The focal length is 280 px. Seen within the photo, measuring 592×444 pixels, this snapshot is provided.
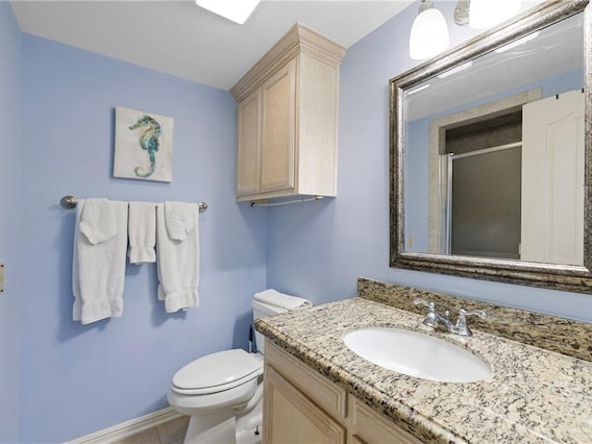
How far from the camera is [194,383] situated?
4.60 feet

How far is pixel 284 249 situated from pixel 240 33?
4.32ft

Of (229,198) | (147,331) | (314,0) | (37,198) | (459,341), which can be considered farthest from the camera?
(229,198)

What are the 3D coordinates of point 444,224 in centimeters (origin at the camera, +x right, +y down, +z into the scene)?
(60, 1, 115)

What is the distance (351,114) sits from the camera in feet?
5.00

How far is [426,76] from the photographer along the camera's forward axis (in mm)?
1191

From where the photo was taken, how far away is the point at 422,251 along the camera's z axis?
1212 mm

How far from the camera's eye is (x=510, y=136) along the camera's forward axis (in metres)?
0.98

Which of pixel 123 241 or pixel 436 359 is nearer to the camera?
pixel 436 359

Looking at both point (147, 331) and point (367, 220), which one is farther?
point (147, 331)

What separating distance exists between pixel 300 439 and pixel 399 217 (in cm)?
92

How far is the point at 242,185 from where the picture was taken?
198cm

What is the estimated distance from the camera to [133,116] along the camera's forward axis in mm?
1689

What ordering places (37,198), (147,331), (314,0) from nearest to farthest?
(314,0)
(37,198)
(147,331)

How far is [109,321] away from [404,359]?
5.26ft

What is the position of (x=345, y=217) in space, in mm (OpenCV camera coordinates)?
(270, -26, 1560)

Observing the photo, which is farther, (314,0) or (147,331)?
(147,331)

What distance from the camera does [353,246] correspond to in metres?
1.51

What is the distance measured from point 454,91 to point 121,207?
1.75 m

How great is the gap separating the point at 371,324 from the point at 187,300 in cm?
122

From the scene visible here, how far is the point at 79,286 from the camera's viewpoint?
149 centimetres

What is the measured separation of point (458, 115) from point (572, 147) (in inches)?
15.4

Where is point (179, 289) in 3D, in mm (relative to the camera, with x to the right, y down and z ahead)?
(-731, 422, 1774)
